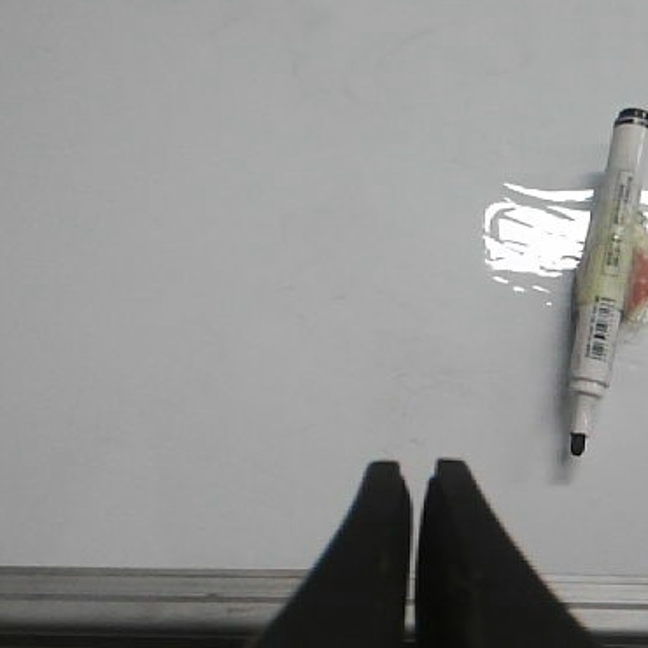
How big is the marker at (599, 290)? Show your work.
Real size ≈ 13.9 cm
Endpoints: (572, 452), (631, 109)
Size in pixels = √((631 - 572)² + (452 - 109)²) = 348 px
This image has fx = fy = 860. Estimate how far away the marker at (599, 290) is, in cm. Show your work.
Depth = focal length · real size / size in pixels = 860 · 13.9 / 348 = 34.4 cm
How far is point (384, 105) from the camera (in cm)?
38.5
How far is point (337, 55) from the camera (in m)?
0.397
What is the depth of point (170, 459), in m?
0.318
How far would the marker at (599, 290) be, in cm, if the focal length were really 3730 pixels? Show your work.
Depth = focal length · real size / size in pixels = 3730 · 13.9 / 348 = 149.0 cm
